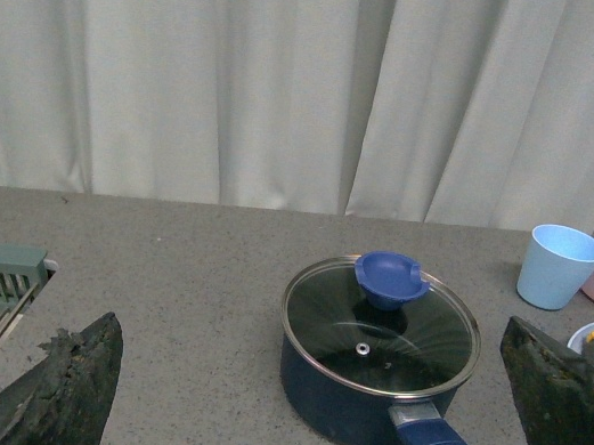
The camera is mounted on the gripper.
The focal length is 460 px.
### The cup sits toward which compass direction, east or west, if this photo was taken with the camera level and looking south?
west

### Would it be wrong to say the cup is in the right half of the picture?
no

